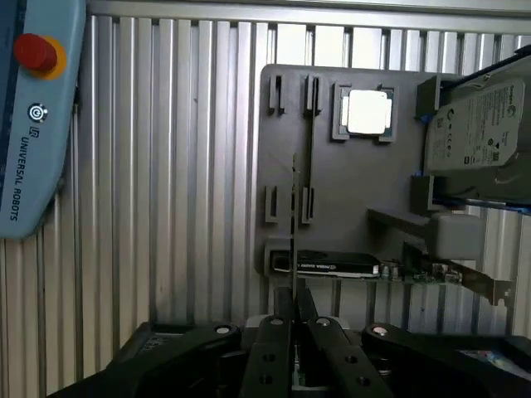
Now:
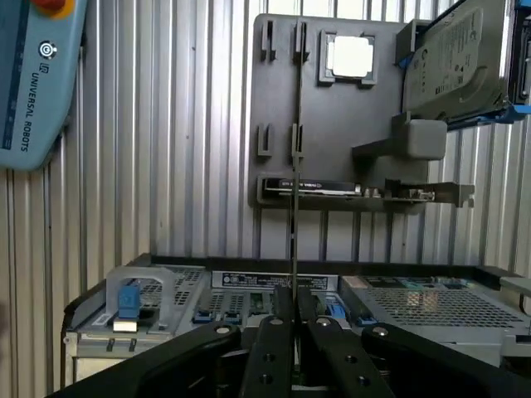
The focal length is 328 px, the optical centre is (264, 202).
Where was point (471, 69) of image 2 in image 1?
[509, 149]
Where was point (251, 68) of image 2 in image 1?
[258, 122]
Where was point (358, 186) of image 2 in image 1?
[375, 267]
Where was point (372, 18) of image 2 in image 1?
[391, 66]
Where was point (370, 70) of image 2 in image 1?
[388, 126]
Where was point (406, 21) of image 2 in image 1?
[427, 69]
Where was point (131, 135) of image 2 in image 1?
[129, 195]
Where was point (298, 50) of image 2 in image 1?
[309, 107]
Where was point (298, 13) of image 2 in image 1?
[309, 63]
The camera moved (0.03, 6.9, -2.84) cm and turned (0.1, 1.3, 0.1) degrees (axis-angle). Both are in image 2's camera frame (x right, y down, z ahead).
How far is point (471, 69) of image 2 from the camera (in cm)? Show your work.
In image 1: (509, 149)
Lens distortion: small
With the camera's turn undone = (509, 149) rotated by (-0.1, -1.3, -0.1) degrees = (497, 150)
Parallax in y = 150 - 69 = 81 px
Pixels from centre = 150 - 202 = -52 px
Depth = (focal length * move down - pixels from centre * move ahead) / parallax = (328 * 6.9 - (-52) * (-2.84)) / 81 = (2263.2 - 147.68) / 81 = 2115.52 / 81 = 26.1 cm
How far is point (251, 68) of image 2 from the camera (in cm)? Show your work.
In image 1: (258, 122)
Lens distortion: small
With the camera's turn undone = (258, 122) rotated by (-0.1, -1.3, -0.1) degrees = (250, 123)
Parallax in y = 123 - 68 = 55 px
Pixels from centre = 123 - 202 = -79 px
Depth = (focal length * move down - pixels from centre * move ahead) / parallax = (328 * 6.9 - (-79) * (-2.84)) / 55 = (2263.2 - 224.36) / 55 = 2038.84 / 55 = 37.1 cm
